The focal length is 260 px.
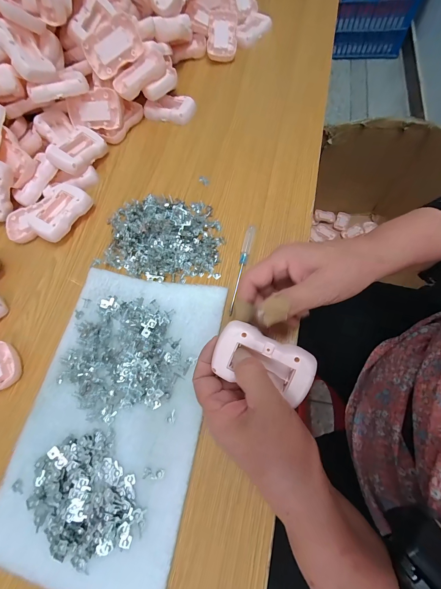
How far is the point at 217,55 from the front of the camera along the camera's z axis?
48.6cm

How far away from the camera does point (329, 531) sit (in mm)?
168

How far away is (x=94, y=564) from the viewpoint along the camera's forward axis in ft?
0.752

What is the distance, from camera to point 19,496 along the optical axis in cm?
25.8

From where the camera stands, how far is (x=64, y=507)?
24.5 centimetres

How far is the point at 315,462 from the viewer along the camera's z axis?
0.590 ft

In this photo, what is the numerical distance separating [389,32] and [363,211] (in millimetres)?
1048

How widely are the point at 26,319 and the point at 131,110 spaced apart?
0.388 metres

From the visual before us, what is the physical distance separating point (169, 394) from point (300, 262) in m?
0.189

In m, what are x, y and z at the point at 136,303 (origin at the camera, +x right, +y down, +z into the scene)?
(-0.102, 0.011, 0.312)

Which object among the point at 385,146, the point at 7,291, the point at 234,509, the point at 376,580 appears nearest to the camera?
the point at 376,580

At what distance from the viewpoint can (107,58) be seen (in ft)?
1.391

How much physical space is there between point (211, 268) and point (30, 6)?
485 millimetres

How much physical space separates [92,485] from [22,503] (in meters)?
0.073

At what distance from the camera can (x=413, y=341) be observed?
0.325 meters

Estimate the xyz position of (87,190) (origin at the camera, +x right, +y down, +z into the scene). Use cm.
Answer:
(-21.3, -16.6, 41.4)

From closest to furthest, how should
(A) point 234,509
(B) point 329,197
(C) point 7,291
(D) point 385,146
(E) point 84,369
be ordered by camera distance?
(A) point 234,509 < (E) point 84,369 < (C) point 7,291 < (D) point 385,146 < (B) point 329,197

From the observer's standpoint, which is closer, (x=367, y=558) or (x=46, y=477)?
(x=367, y=558)

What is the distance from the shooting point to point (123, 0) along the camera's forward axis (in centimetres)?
43.5

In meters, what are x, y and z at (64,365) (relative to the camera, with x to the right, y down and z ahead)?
(-0.180, 0.082, 0.297)

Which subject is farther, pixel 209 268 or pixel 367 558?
pixel 209 268

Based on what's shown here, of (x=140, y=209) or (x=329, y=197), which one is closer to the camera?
(x=140, y=209)

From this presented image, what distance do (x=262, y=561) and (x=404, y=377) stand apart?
235 millimetres
